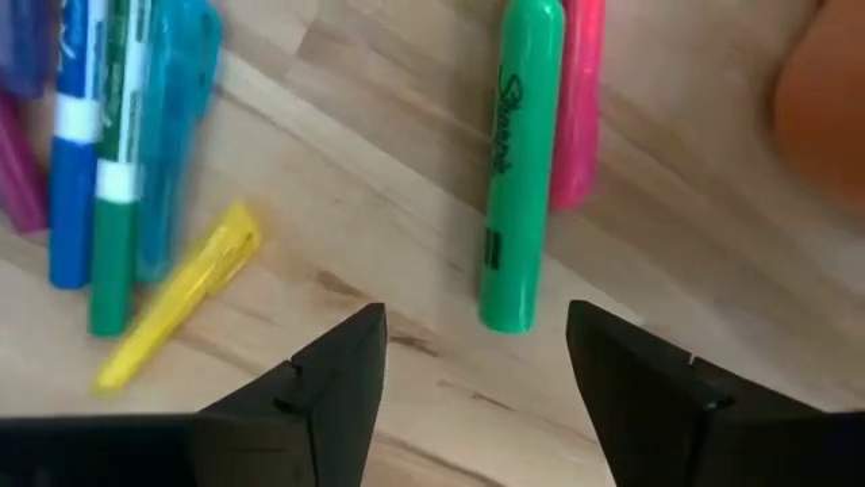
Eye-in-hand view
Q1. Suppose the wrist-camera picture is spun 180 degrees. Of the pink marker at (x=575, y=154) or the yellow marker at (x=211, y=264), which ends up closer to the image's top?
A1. The yellow marker.

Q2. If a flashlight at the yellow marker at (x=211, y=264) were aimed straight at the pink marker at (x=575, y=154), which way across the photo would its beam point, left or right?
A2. Right.

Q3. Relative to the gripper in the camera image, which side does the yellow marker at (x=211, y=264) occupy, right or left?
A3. Left.

